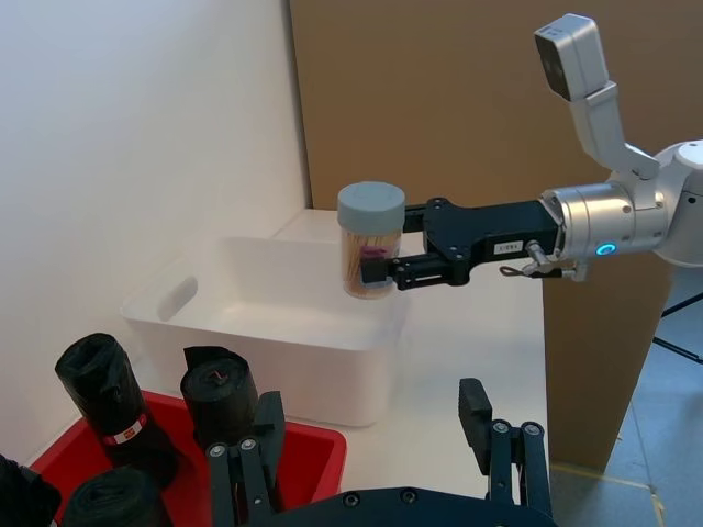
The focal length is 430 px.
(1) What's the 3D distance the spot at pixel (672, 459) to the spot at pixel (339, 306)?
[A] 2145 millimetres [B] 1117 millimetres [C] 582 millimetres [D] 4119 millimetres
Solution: [B] 1117 millimetres
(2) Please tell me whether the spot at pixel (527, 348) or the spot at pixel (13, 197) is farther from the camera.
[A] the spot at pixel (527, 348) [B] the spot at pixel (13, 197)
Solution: [A] the spot at pixel (527, 348)
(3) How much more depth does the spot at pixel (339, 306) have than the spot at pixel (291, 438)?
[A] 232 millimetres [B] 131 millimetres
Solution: [A] 232 millimetres
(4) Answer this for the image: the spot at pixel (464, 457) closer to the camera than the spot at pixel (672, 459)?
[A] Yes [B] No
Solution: [A] Yes
